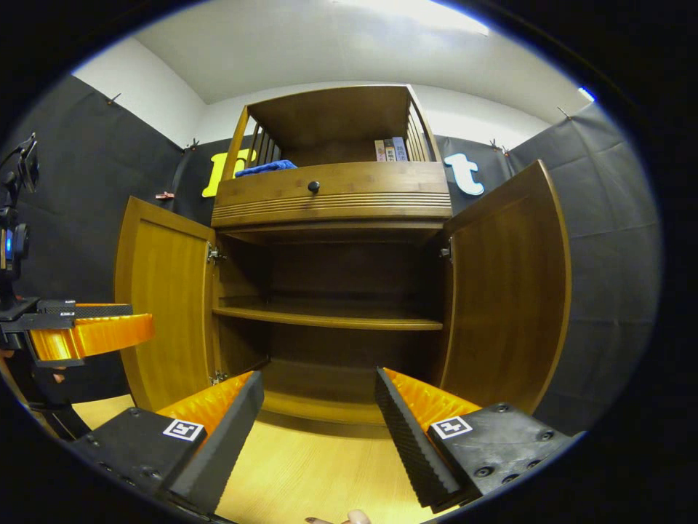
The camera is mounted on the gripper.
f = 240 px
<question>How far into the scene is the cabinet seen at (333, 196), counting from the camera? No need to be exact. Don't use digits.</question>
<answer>forty-eight centimetres</answer>
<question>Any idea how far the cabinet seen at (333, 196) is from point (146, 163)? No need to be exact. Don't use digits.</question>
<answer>one hundred eleven centimetres</answer>
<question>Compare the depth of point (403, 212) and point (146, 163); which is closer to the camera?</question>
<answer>point (403, 212)</answer>
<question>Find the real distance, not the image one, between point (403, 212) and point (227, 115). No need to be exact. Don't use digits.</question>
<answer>two hundred seven centimetres</answer>
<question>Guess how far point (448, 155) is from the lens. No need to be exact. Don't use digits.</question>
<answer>one hundred three centimetres</answer>
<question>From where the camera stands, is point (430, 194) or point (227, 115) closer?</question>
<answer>point (430, 194)</answer>
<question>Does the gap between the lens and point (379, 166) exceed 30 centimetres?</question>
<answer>yes</answer>
